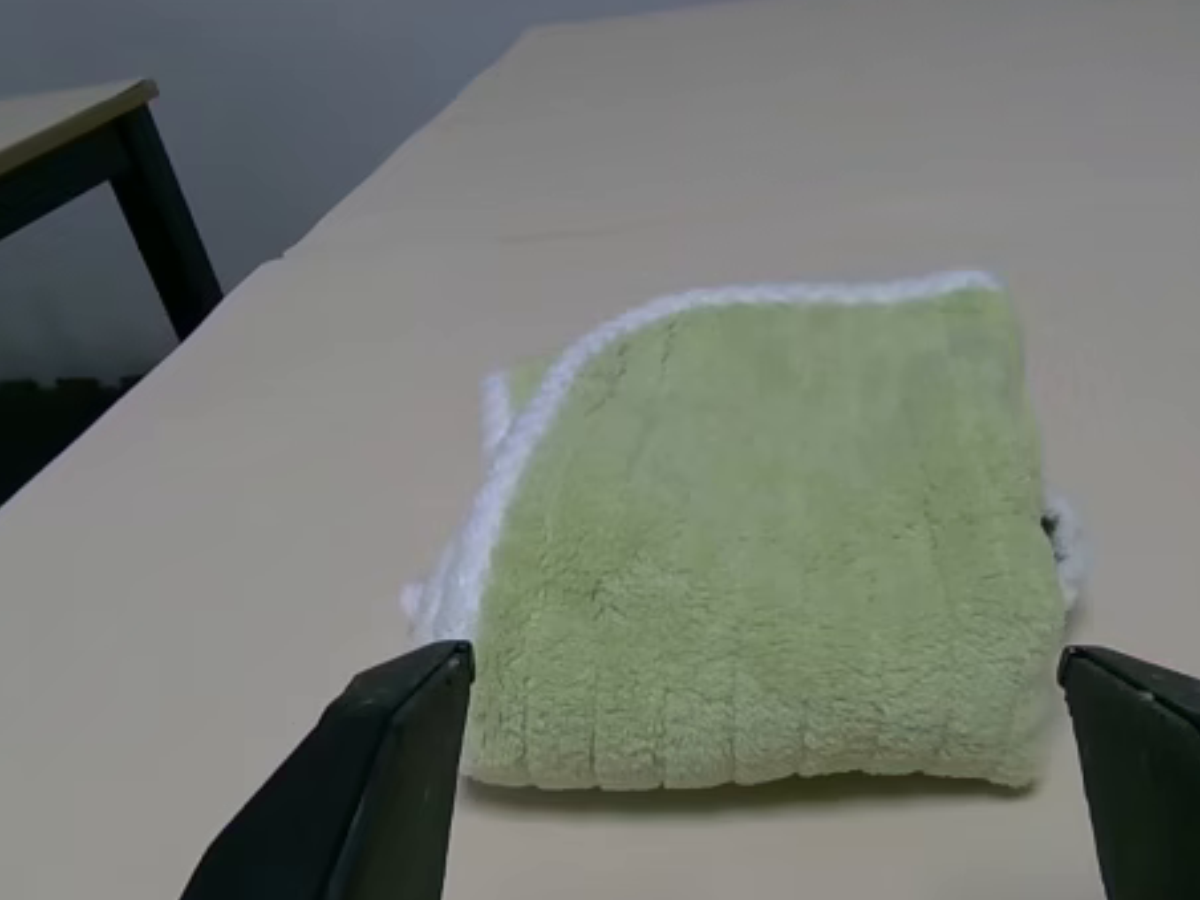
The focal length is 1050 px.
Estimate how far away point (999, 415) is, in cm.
22.7
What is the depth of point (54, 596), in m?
0.311
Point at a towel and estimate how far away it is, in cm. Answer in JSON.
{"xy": [765, 548], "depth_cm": 20.7}
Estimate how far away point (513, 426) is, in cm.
24.6
